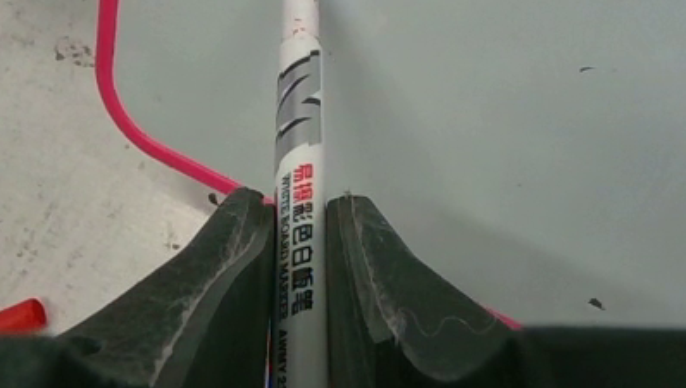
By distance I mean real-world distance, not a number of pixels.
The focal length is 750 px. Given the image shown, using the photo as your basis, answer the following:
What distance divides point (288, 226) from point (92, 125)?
0.564ft

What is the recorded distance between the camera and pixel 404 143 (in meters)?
0.20

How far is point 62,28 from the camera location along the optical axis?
0.30 meters

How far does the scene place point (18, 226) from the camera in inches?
10.81

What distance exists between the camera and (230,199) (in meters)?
0.14

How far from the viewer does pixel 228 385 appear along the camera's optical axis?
72 mm

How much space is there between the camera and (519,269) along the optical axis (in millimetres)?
206

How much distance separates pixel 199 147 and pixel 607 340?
199mm

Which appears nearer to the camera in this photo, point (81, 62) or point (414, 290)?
point (414, 290)

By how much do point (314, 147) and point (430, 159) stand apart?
57mm

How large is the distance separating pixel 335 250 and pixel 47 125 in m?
0.20

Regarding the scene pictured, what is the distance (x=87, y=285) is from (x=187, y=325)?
0.20 meters

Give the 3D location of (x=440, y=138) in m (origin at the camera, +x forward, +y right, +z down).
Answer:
(0.192, 0.025, -0.014)

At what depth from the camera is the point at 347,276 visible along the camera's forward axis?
0.10m

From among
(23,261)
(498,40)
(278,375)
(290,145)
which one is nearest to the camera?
(278,375)

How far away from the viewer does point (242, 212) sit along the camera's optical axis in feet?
0.41

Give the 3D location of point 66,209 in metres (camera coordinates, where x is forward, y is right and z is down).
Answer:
(0.274, -0.102, 0.006)

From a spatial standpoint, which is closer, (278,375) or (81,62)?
(278,375)

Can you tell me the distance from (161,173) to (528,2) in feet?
0.52

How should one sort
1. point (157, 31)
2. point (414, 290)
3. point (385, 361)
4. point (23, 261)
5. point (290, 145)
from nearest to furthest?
point (385, 361), point (414, 290), point (290, 145), point (157, 31), point (23, 261)

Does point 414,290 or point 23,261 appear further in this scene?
point 23,261

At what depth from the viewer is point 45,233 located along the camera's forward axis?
273mm

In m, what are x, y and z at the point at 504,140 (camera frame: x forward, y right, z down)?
(0.186, 0.040, -0.013)
